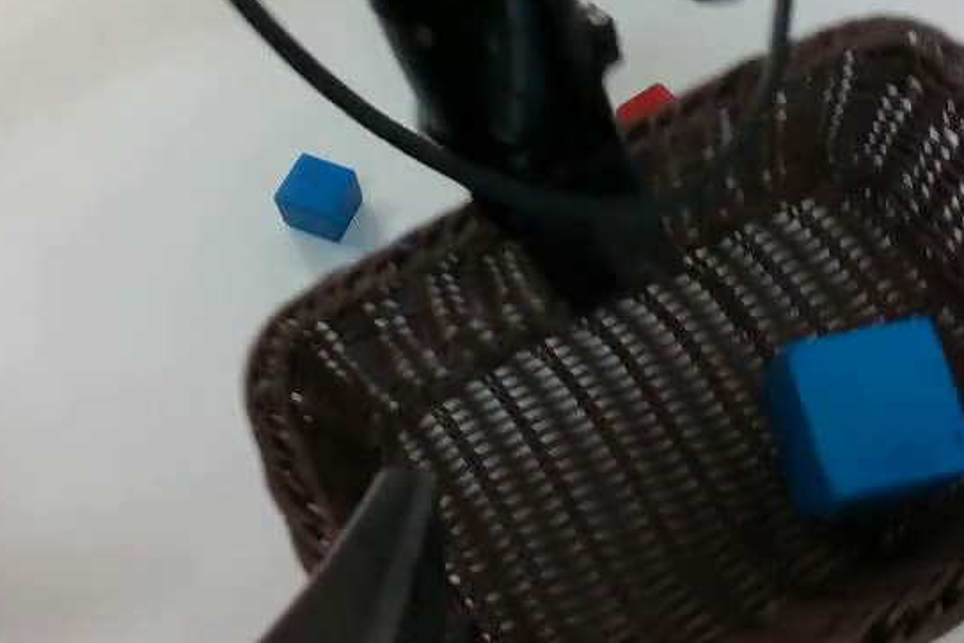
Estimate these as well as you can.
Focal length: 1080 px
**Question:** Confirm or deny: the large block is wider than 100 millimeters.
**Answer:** no

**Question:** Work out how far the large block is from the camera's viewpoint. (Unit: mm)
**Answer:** 413 millimeters

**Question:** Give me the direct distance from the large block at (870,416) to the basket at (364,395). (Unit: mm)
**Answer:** 199 millimeters

